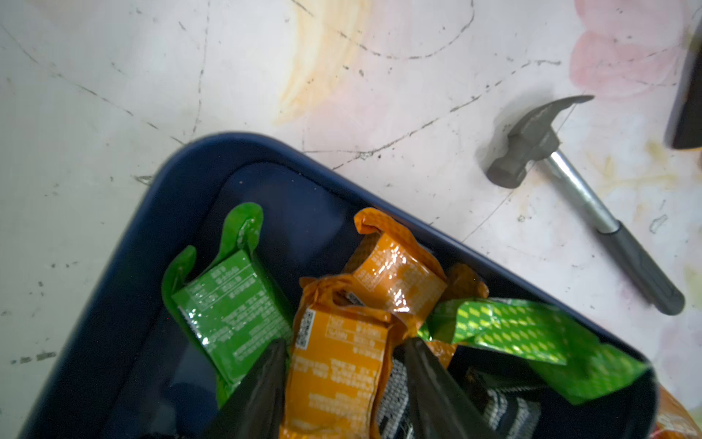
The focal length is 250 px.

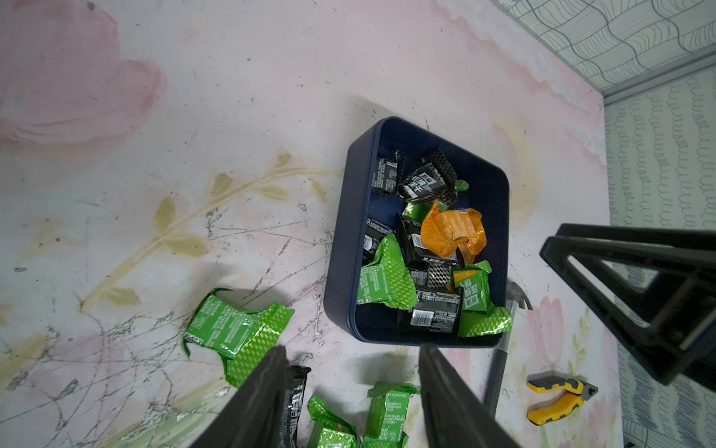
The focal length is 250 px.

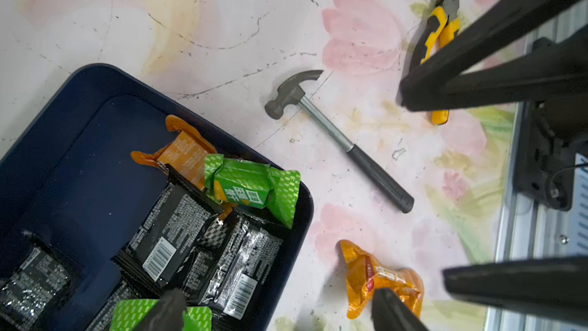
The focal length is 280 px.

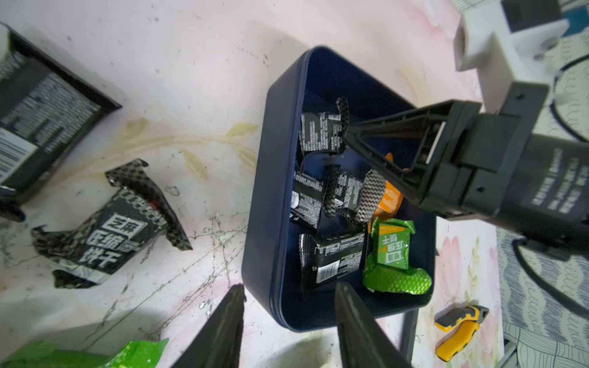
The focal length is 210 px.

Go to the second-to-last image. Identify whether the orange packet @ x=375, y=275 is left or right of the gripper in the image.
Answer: right
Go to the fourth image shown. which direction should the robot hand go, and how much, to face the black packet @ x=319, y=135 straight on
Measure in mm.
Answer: right: 26 and up: 38
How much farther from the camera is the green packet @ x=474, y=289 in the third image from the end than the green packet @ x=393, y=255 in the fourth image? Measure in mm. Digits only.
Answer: 54
